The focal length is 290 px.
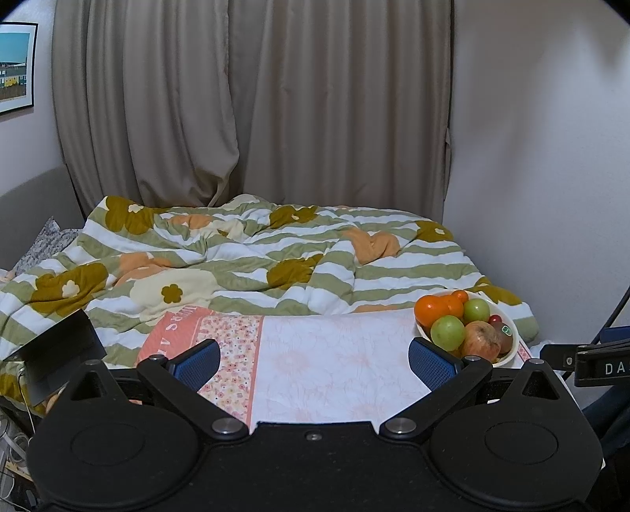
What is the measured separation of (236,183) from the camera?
1.456 m

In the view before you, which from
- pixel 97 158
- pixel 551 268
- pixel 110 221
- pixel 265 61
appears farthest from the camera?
pixel 97 158

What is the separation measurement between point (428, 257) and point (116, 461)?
1.120m

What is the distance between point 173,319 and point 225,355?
13.7 cm

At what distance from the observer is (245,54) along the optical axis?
1095mm

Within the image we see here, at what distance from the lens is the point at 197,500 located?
0.124ft

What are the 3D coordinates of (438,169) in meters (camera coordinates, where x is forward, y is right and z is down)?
(1.395, 0.649, -0.560)

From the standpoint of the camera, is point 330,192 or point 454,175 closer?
point 454,175

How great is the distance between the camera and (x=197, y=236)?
42.26 inches

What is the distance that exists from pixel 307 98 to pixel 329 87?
126mm

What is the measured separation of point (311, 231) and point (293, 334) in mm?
774

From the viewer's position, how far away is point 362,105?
4.234 feet

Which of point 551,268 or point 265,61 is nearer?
point 551,268

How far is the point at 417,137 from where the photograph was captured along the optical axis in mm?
1377

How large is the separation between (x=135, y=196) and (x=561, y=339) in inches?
79.38

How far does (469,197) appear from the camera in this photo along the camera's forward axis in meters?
1.221

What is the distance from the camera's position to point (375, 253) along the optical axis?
1061 millimetres

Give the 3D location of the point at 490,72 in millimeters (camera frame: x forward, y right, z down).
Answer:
(862, 742, -864)

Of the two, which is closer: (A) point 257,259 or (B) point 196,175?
(A) point 257,259

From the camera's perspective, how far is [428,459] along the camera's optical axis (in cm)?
5.0

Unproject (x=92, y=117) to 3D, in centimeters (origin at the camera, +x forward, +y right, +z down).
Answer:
(104.8, -117.6, -83.5)

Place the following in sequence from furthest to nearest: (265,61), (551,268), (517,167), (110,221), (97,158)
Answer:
(97,158) > (265,61) > (110,221) > (517,167) > (551,268)

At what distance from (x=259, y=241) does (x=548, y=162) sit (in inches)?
44.20
